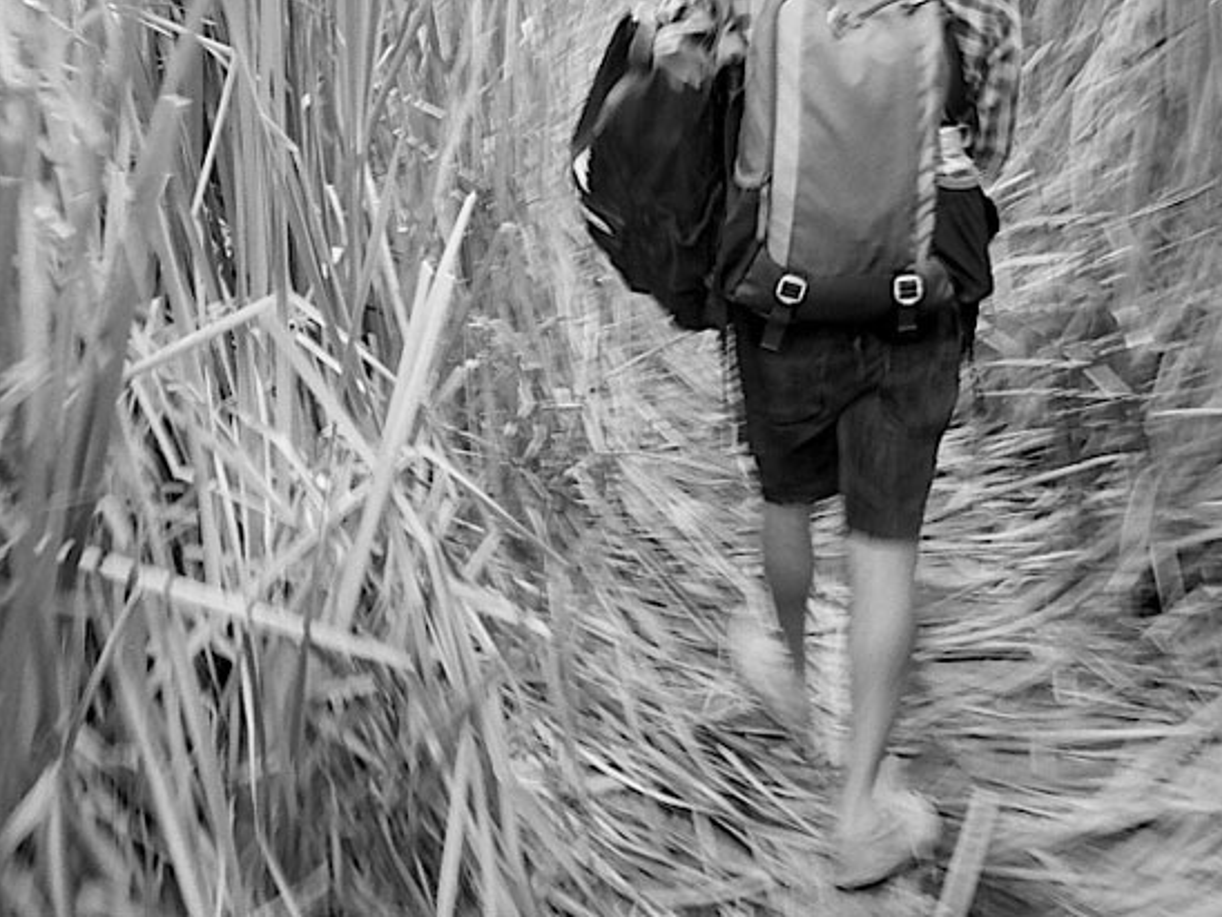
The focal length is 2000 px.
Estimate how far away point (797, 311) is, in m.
2.891
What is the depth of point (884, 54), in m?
2.819
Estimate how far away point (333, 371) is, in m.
2.527
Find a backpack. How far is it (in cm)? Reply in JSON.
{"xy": [841, 132], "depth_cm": 282.6}
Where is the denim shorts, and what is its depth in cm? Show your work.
Position in the image: (850, 418)
Endpoints: (739, 369), (935, 456)
Span in pixels = √((935 - 739)² + (456 - 369)²) = 214 px
Actual span ≈ 32.5 cm
Distance from the camera = focal length · actual span / span in pixels = 2000 · 32.5 / 214 = 303.7 cm
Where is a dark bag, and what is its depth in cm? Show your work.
Position in the image: (656, 170)
Endpoints: (634, 16), (676, 324)
Span in pixels = √((676 - 634)² + (324 - 16)²) = 311 px
Actual span ≈ 47.3 cm
Distance from the camera = focal length · actual span / span in pixels = 2000 · 47.3 / 311 = 304.2 cm
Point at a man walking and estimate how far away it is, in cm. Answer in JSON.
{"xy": [873, 362], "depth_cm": 300.1}
